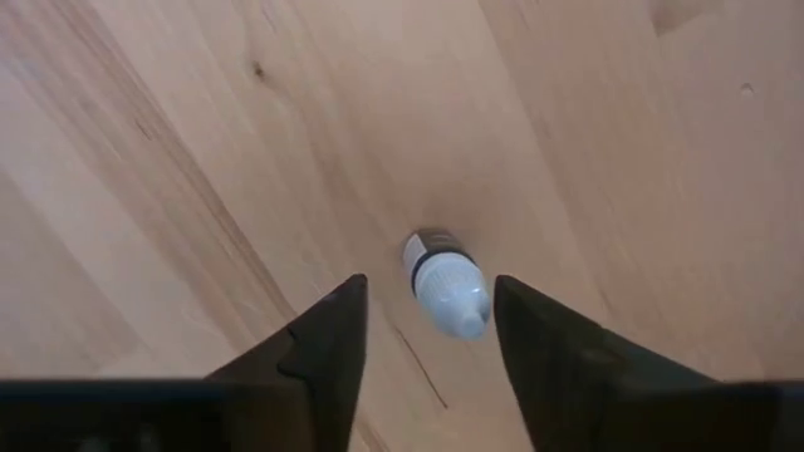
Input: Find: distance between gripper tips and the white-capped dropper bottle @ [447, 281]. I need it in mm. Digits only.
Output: 20
